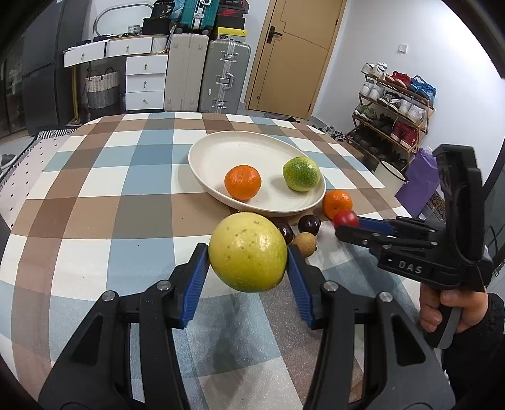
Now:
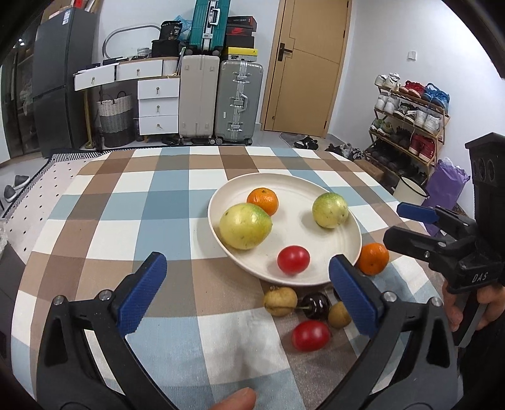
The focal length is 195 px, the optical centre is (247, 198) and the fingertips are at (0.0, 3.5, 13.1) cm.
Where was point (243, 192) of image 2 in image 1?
[220, 146]
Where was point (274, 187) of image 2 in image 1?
[248, 144]
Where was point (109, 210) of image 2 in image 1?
[100, 160]
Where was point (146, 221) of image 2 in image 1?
[134, 167]
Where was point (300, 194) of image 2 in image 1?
[271, 150]
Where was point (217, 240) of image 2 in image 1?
[196, 180]
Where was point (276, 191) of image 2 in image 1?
[250, 147]
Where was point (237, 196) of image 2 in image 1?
[215, 148]
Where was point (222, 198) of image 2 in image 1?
[201, 149]
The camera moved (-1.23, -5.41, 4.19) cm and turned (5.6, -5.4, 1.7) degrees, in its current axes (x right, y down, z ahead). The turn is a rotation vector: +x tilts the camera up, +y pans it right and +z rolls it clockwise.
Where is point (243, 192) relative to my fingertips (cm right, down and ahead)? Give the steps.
Same point in image 1: (220, 146)
Lens distortion: too large to triangulate
Depth ≈ 33.5 cm
Right of the camera = (x - centre x) · depth / focal length = (243 - 247) · 33.5 / 195 = -0.7 cm
Down from the camera = (y - centre y) · depth / focal length = (192 - 198) · 33.5 / 195 = -1.0 cm
From the fingertips = (right, down, depth) - fingertips = (-0.7, -1.0, 33.5) - (0.0, 3.5, 13.1) = (-0.7, -4.5, 20.4) cm
Between the fingers? no
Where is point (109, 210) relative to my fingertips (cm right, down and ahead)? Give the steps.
Same point in image 1: (100, 160)
Lens distortion: too large to triangulate
Depth ≈ 26.7 cm
Right of the camera ≈ -23.2 cm
Down from the camera ≈ 2.0 cm
From the fingertips = (right, down, depth) - fingertips = (-23.2, 2.0, 26.7) - (0.0, 3.5, 13.1) = (-23.2, -1.5, 13.6) cm
Between the fingers? no
